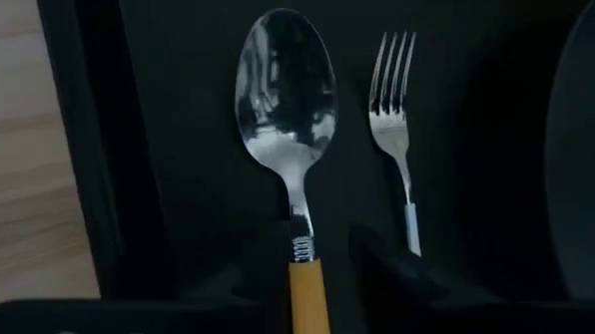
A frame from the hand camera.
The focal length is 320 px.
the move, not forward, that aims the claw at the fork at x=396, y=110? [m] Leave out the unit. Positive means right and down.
[0.040, -0.035]
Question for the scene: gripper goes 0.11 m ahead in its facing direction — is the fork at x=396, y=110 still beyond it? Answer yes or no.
No.
